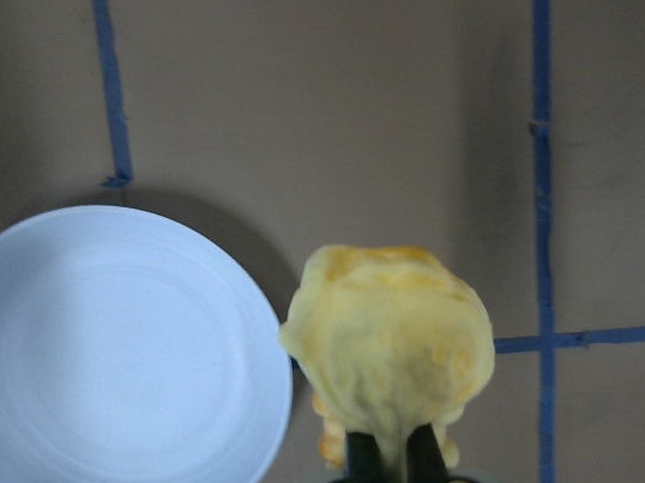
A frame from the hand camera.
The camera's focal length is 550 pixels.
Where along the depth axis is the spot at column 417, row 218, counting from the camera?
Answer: I'd say 318 millimeters.
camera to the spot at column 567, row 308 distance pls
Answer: Estimated at 326 millimeters.
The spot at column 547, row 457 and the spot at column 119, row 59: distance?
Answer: approx 345 millimeters
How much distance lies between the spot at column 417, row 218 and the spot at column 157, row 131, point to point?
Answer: 154 millimeters
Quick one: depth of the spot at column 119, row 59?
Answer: Estimated at 307 millimeters.
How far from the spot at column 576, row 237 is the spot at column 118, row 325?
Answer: About 272 millimeters.
